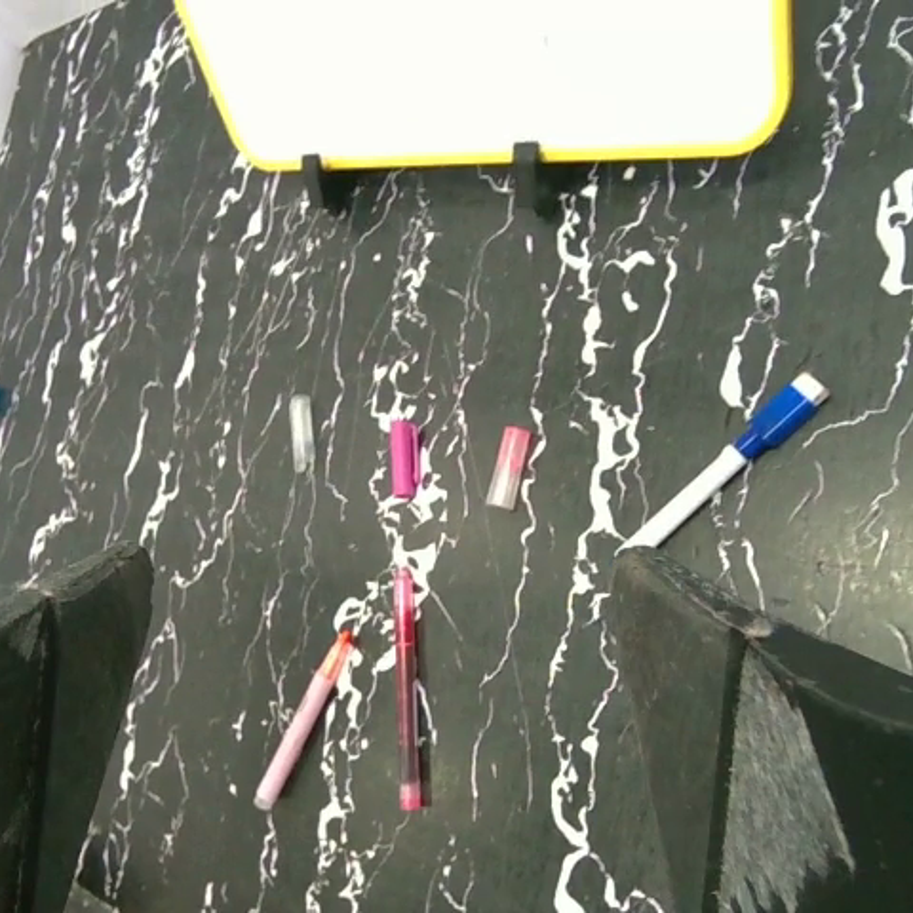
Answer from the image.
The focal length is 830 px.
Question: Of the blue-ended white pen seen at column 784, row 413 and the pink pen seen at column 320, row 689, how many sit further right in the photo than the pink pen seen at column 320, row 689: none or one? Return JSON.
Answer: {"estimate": "one"}

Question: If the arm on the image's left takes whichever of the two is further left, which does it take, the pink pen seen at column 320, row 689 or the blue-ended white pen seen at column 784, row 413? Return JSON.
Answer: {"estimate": "the pink pen"}

